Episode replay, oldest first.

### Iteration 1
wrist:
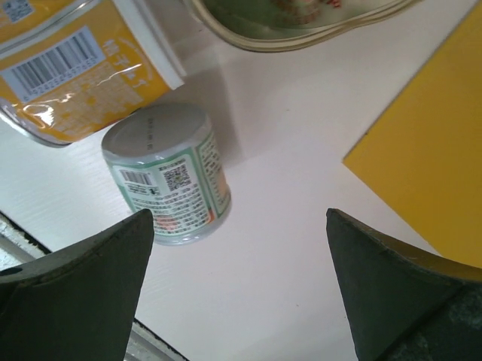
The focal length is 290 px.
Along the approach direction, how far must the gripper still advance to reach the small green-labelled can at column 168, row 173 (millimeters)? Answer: 23mm
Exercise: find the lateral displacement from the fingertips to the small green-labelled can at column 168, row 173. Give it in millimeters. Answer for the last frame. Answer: left 38mm

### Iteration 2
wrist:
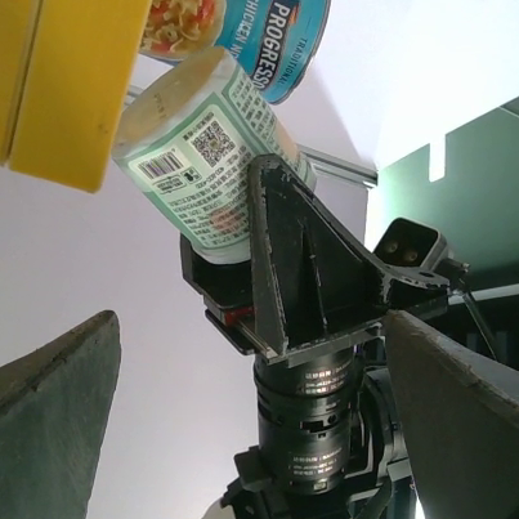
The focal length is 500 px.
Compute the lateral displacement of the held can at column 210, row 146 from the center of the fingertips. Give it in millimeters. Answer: left 16mm

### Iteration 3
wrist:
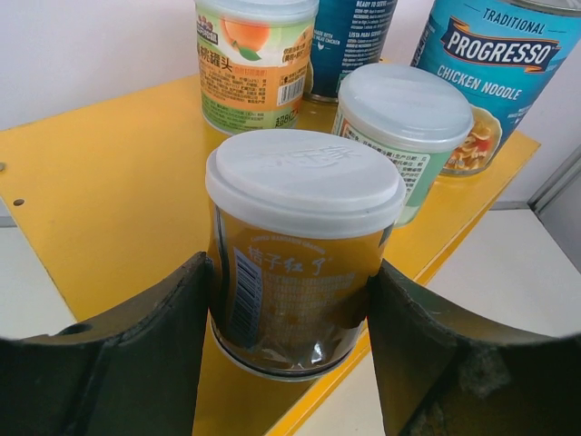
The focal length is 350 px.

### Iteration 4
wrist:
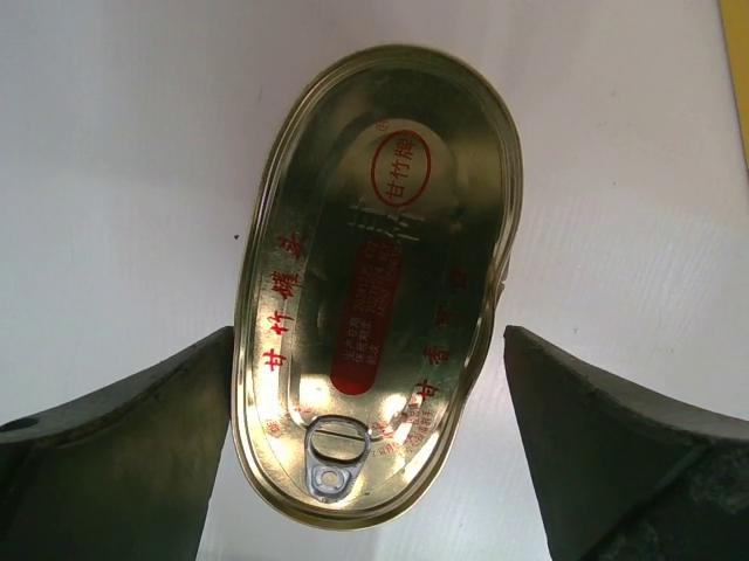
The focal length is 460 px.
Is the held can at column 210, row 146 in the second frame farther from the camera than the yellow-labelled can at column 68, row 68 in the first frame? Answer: yep
